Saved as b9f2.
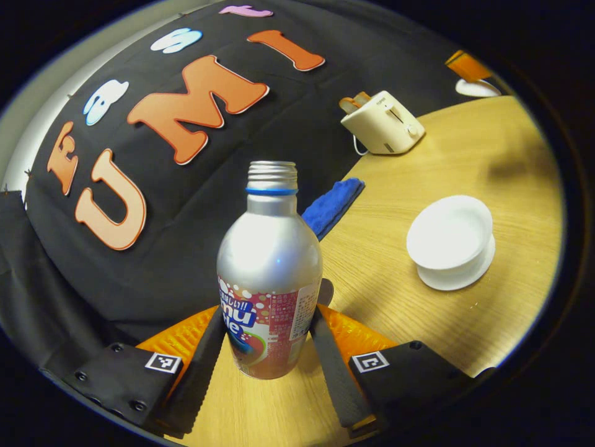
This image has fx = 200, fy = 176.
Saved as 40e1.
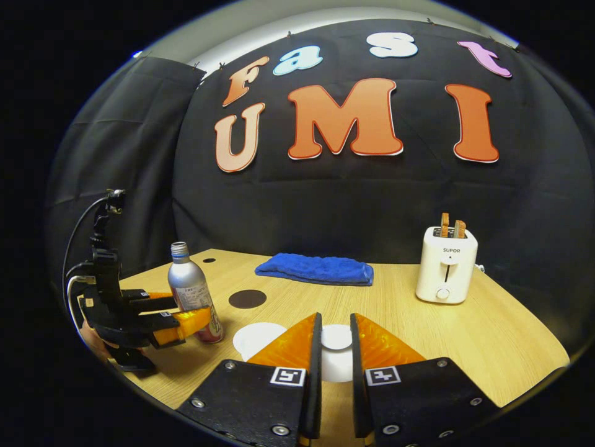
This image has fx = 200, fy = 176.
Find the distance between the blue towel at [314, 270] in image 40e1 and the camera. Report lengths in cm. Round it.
About 57 centimeters

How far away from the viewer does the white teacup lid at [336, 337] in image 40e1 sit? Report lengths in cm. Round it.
About 11 centimeters

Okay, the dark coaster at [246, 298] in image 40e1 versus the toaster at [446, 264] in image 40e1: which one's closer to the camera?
The toaster

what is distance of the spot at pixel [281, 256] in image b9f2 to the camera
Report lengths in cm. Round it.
About 9 centimeters

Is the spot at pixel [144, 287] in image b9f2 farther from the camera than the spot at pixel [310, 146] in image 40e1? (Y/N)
N

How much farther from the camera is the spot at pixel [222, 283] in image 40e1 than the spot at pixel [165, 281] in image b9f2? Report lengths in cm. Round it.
9 centimeters

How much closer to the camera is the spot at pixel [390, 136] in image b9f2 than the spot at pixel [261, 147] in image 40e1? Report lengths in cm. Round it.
33 centimeters

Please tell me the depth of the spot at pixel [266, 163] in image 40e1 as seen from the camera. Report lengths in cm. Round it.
About 72 centimeters

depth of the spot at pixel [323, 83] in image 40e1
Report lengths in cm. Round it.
About 55 centimeters

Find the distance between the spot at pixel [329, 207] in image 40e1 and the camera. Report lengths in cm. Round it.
About 64 centimeters

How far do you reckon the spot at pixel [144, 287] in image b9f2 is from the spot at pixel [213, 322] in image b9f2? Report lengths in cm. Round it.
About 55 centimeters

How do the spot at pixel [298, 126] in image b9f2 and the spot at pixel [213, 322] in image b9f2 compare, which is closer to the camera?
The spot at pixel [213, 322] in image b9f2

